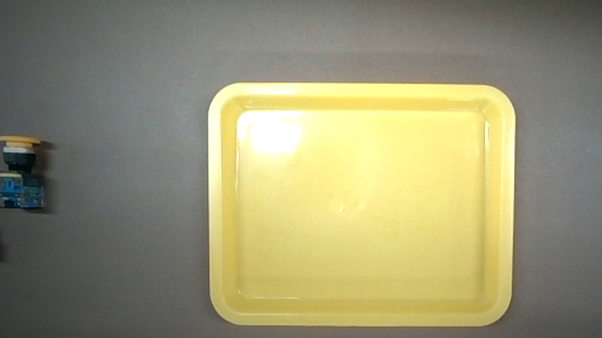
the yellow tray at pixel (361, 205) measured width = 0.335m
